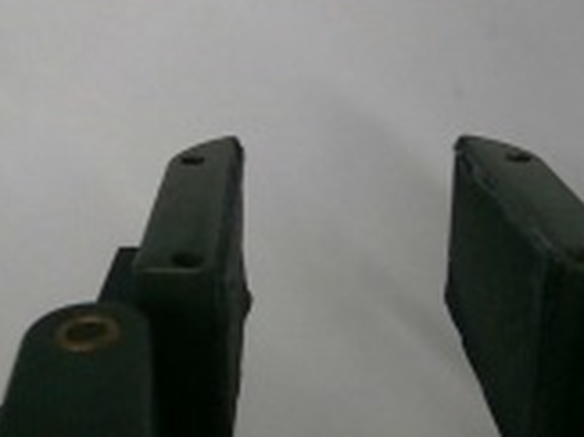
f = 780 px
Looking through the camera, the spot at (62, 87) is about 165 mm away.
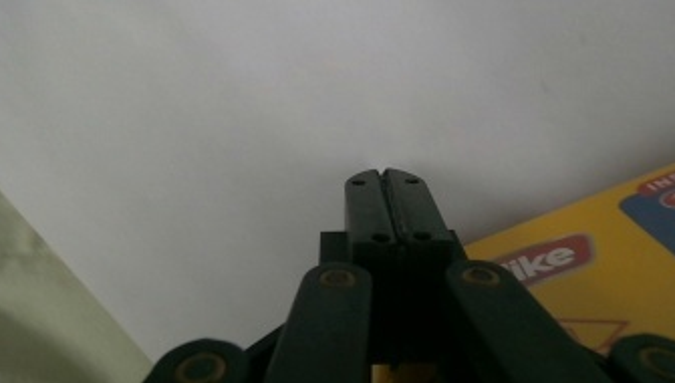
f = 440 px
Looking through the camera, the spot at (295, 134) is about 131 mm away.
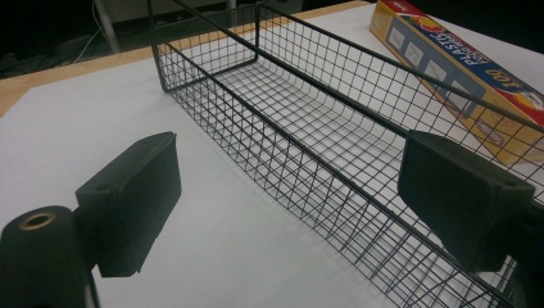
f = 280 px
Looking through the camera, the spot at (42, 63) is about 1568 mm away.
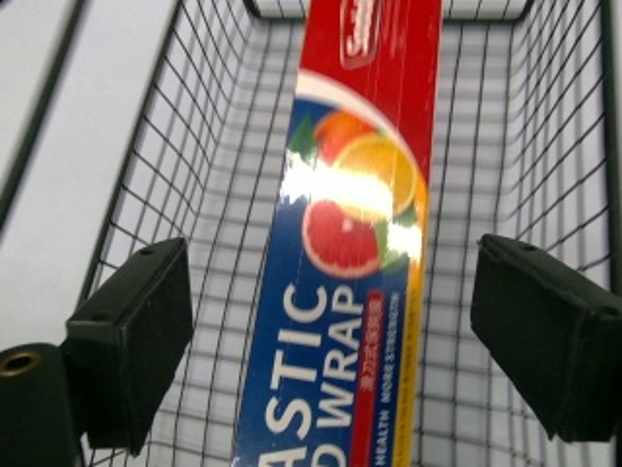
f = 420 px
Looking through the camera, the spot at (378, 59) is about 156 mm away.
